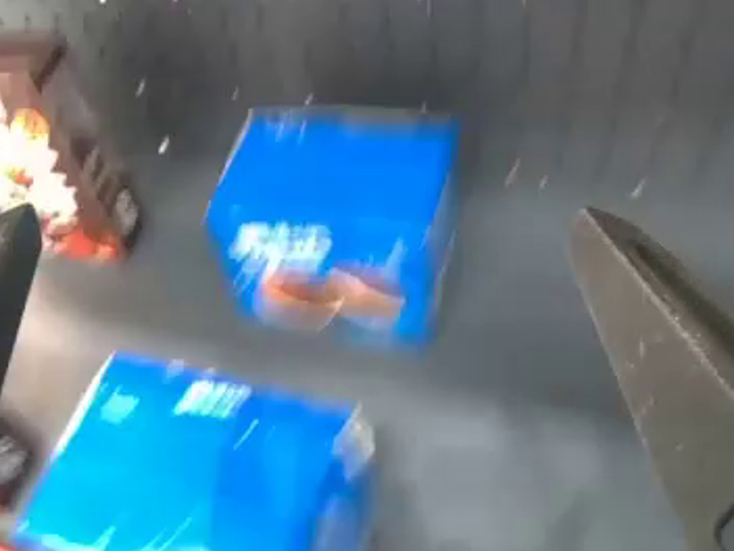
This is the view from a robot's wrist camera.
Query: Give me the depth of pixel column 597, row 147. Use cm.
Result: 42 cm.
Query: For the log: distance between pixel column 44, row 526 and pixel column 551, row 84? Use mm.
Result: 338 mm.
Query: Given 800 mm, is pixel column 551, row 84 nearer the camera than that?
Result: Yes.
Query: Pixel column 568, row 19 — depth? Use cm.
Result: 37 cm.
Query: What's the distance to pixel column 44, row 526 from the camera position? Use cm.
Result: 24 cm.
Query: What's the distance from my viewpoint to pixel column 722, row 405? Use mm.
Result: 87 mm.
